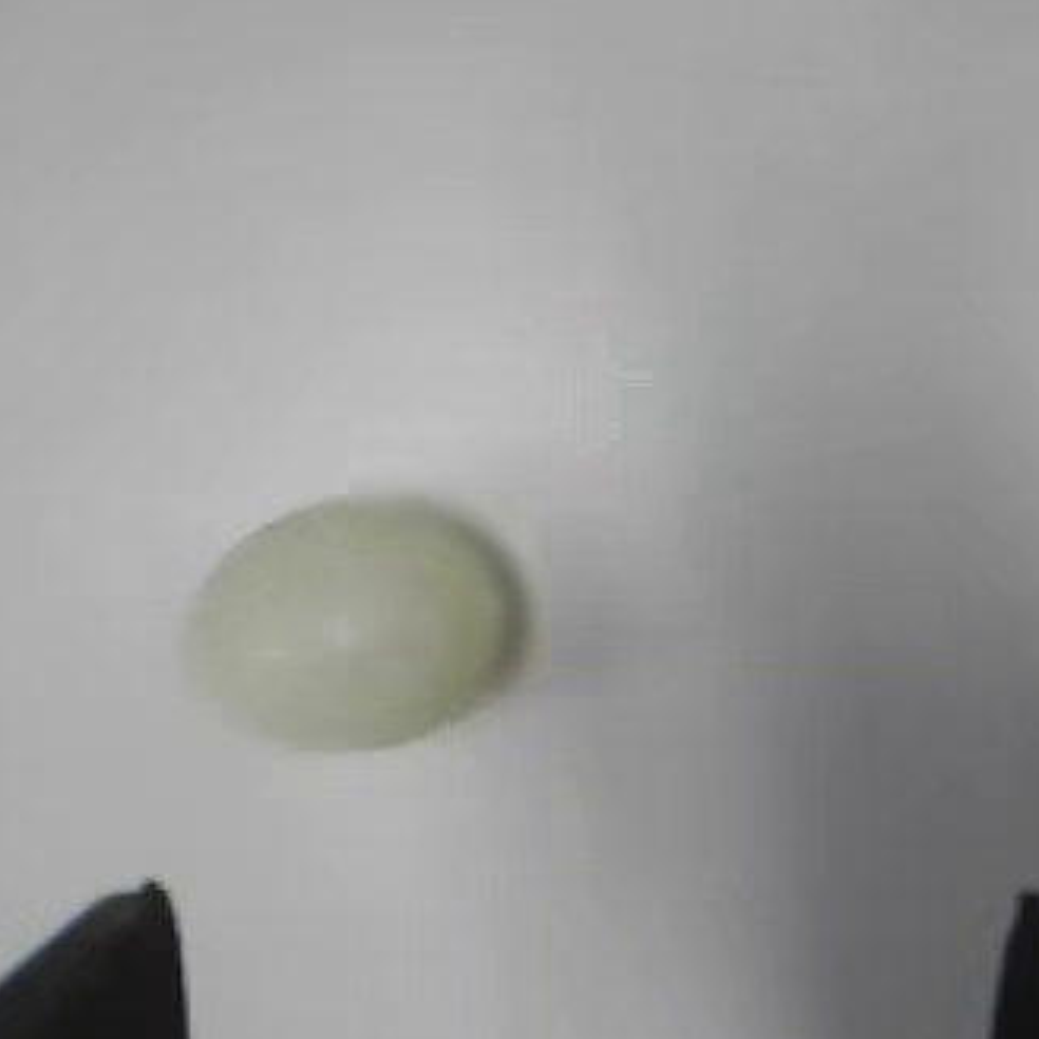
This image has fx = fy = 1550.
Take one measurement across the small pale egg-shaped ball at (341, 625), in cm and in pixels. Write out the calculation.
Actual size ≈ 6.8 cm
Opposite edges: (185, 625), (530, 625)
Size in the image = 530 - 185 = 345 px
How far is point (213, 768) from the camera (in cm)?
32.0
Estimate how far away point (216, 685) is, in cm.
29.0
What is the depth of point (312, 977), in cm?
32.1
